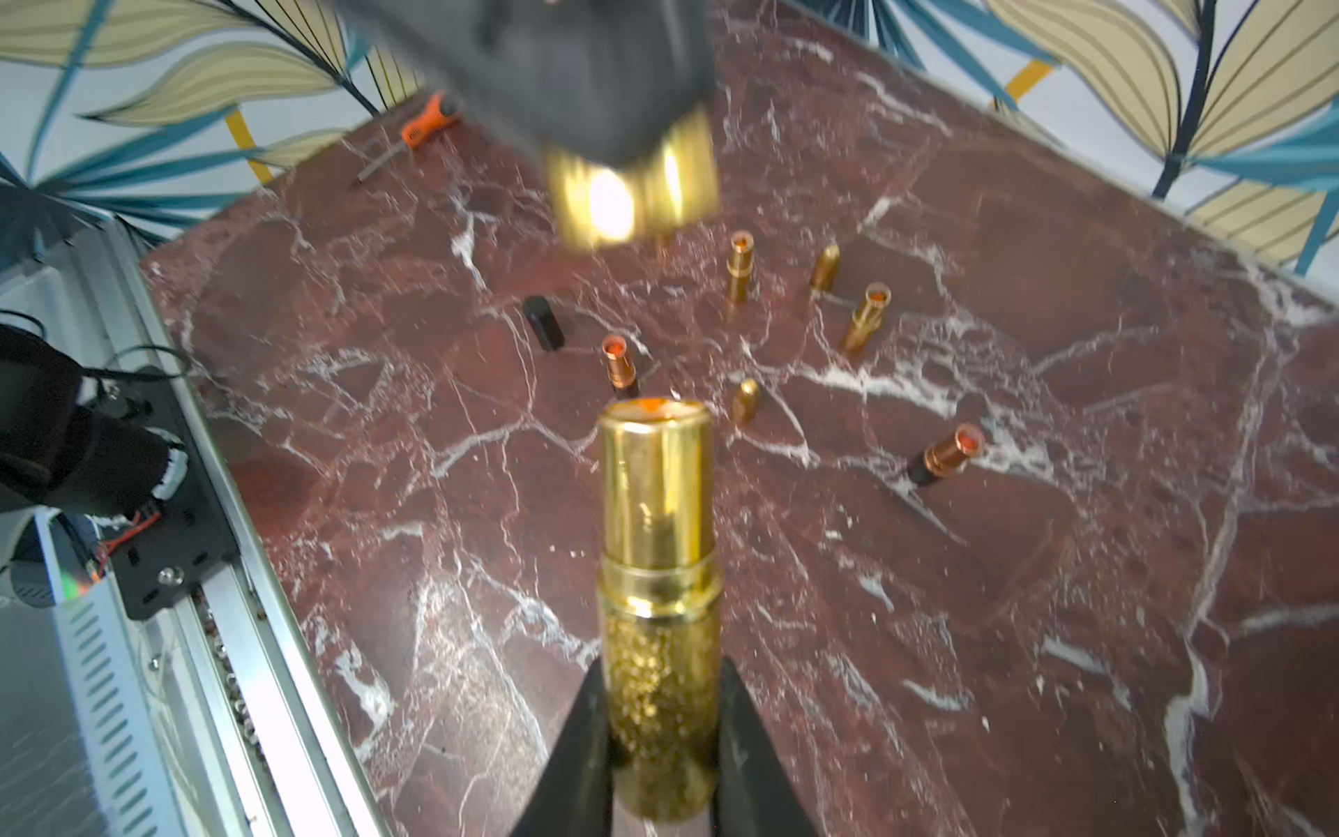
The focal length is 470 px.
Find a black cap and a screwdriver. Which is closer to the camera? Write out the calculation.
Black cap: at (537, 309), depth ≈ 35.2 cm
Screwdriver: at (439, 114), depth ≈ 48.9 cm
Compare the depths: 35.2 < 48.9
Closer: black cap
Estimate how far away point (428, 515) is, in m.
0.344
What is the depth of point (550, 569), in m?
0.323
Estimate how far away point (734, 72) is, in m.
0.504
